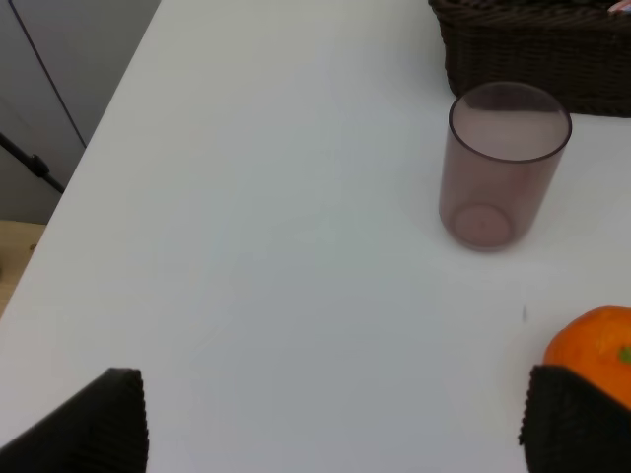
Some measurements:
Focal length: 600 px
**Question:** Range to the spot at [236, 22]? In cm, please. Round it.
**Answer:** 57 centimeters.

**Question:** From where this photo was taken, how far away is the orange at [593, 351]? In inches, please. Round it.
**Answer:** Depth: 13 inches.

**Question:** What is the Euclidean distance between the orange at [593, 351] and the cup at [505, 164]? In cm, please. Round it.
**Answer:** It's about 11 centimeters.

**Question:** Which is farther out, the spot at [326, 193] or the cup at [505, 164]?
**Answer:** The spot at [326, 193] sits farther back.

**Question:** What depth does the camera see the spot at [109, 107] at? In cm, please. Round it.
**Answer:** The camera is 51 centimeters from the spot at [109, 107].

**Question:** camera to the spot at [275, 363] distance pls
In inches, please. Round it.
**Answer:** About 15 inches.

